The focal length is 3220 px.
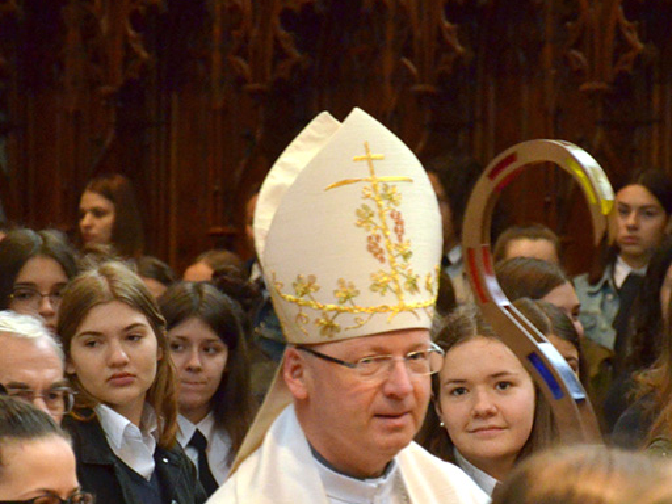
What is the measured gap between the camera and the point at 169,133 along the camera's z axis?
19725mm

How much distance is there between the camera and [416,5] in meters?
17.0

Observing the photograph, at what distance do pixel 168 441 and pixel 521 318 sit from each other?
13.7ft

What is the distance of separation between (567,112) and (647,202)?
2668 mm

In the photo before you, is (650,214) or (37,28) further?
(37,28)

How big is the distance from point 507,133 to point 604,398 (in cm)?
589

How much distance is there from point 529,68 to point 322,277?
1100 centimetres

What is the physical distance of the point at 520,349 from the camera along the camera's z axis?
214 inches

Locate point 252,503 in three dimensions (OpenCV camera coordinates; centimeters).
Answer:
(-16, 48, 620)

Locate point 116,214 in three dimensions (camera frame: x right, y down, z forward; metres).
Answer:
(-1.10, -0.19, 16.06)

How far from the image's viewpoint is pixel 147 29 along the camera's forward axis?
63.8 feet

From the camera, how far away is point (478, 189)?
5.57 metres

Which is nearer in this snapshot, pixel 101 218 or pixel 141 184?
pixel 101 218

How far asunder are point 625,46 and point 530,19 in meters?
1.30

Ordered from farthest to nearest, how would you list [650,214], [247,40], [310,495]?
[247,40] → [650,214] → [310,495]

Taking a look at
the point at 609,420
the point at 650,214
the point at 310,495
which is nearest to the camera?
the point at 310,495

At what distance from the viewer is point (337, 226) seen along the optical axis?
6.67 m

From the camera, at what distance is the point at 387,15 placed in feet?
57.7

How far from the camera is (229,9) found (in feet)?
60.4

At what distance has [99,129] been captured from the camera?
19.7 metres

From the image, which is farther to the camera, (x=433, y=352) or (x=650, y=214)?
(x=650, y=214)

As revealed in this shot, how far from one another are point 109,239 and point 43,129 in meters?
4.32

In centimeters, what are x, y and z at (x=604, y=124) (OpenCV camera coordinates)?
(137, -65, 1644)
